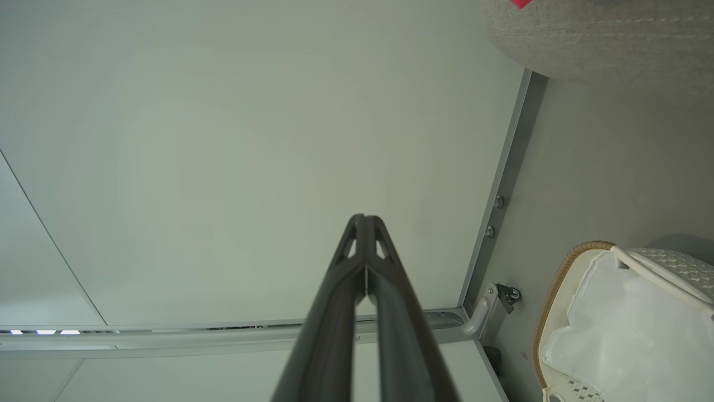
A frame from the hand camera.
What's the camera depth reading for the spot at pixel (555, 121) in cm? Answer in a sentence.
The distance from the camera to the spot at pixel (555, 121) is 60.0 cm.
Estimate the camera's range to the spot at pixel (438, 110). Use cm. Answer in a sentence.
The spot at pixel (438, 110) lies at roughly 61.4 cm from the camera.
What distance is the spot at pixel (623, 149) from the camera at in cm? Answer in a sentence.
The picture puts the spot at pixel (623, 149) at a depth of 45.1 cm.
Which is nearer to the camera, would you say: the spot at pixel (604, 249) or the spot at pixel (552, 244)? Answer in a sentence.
For the spot at pixel (604, 249) versus the spot at pixel (552, 244), closer to the camera is the spot at pixel (604, 249).
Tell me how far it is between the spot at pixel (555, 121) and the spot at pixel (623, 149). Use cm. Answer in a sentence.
The direct distance between the spot at pixel (555, 121) and the spot at pixel (623, 149) works out to 17.3 cm.
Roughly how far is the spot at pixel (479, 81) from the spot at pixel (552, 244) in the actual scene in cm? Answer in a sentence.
A straight line from the spot at pixel (479, 81) to the spot at pixel (552, 244) would be 40.0 cm long.
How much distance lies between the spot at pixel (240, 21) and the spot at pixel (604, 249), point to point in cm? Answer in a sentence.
The actual distance between the spot at pixel (240, 21) and the spot at pixel (604, 249) is close to 68.9 cm.
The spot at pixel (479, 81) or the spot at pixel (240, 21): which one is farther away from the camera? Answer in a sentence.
Between the spot at pixel (479, 81) and the spot at pixel (240, 21), the greater distance from the camera belongs to the spot at pixel (479, 81).
